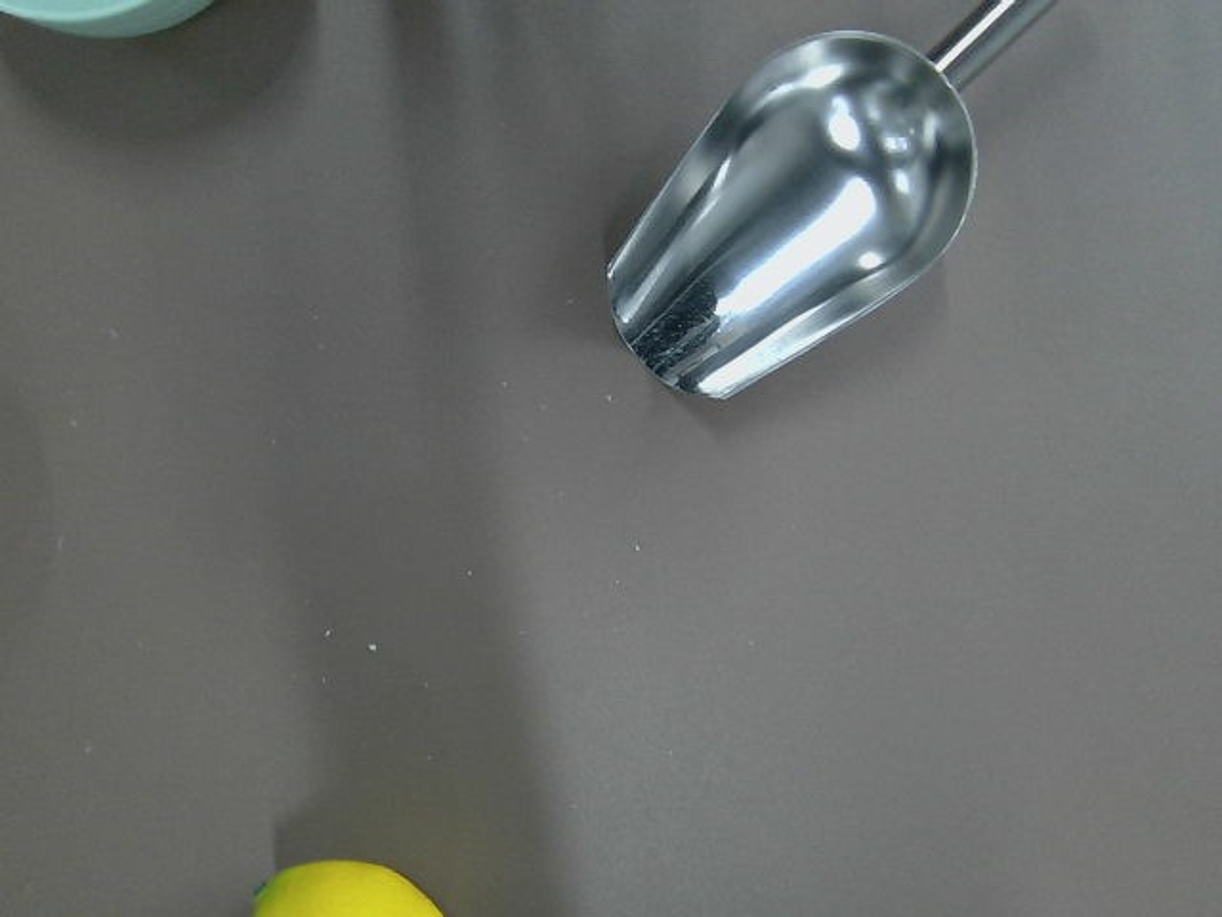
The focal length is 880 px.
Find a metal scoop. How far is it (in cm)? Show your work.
Location: (804, 209)
Edge pixels: (748, 83), (930, 265)
Apparent span = sqrt((930 - 748)^2 + (265 - 83)^2) = 257 px
Actual span ≈ 9.7 cm
Depth = focal length * actual span / apparent span = 880 * 9.7 / 257 = 33.2 cm
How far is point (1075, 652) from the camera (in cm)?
36.7
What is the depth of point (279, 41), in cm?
36.4
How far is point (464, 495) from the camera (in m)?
0.369
